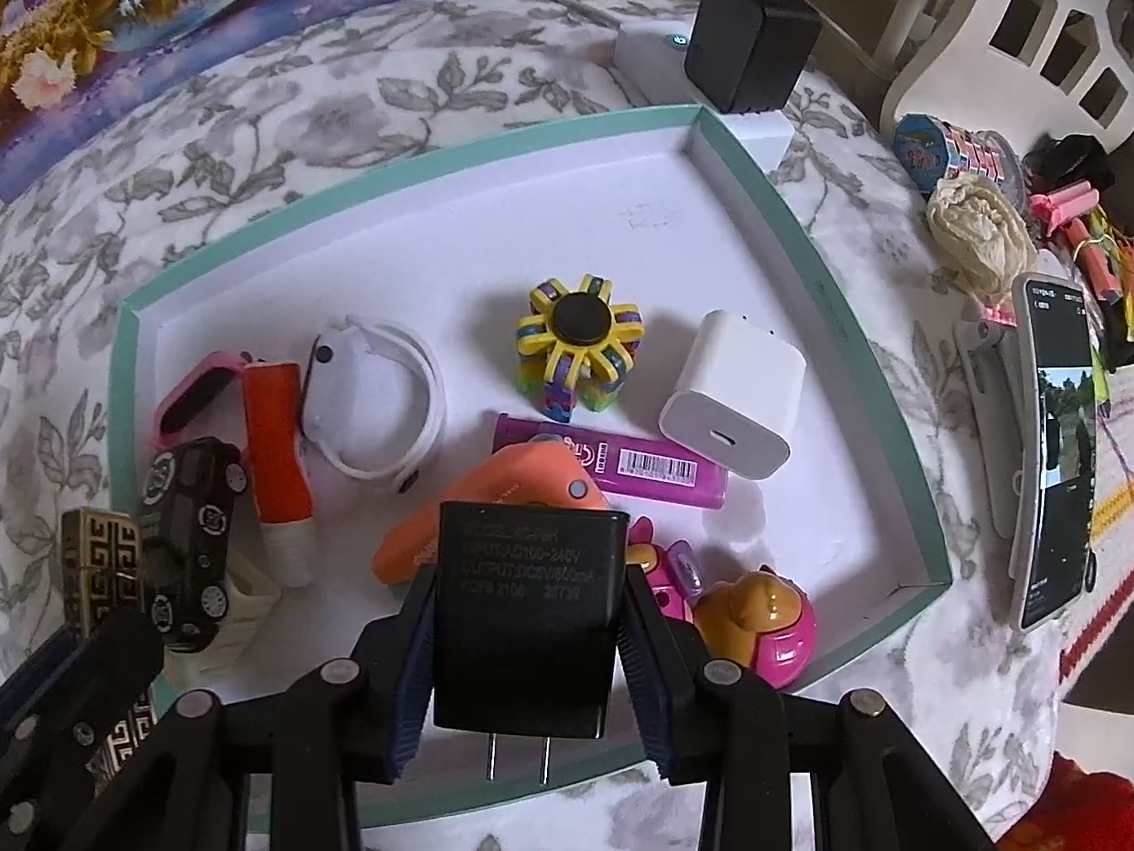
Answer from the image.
A mislabeled point sits on the black charger block near (x=749, y=51) although it was supposed to mark the orange toy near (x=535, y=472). Is the mistake an offset to the left or right? right
If the camera image were flipped horizontally, on which side of the black charger block near (x=749, y=51) would the orange toy appear, left or right? right
